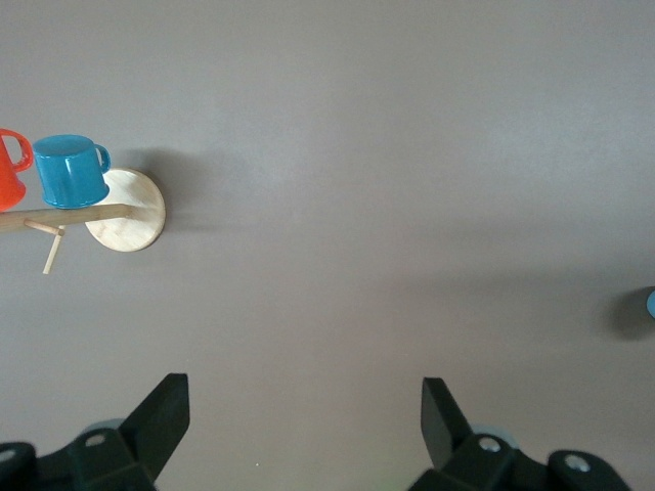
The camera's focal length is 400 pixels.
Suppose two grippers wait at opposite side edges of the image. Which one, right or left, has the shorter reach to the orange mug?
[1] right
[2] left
2
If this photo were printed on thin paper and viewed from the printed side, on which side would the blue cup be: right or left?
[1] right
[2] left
2
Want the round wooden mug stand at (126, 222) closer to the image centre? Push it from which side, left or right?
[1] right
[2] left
2
